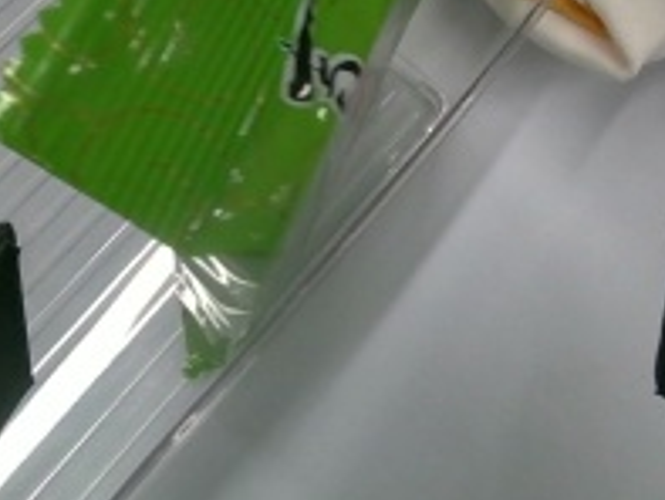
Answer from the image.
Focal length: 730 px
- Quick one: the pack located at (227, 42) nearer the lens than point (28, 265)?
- Yes.
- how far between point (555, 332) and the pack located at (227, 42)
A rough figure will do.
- Around 17 cm.
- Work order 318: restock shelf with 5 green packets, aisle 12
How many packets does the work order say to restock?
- 5 green packets
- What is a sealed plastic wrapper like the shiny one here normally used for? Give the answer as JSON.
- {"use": "holding and protecting a product, such as a snack"}
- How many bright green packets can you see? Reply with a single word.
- One
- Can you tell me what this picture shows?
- A shiny green packet with dark lettering lies on a ridged silvery surface beside a clear plastic edge, with a plain grey area to the right and part of a whitish item at the top.
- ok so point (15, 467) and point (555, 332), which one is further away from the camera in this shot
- Point (555, 332).
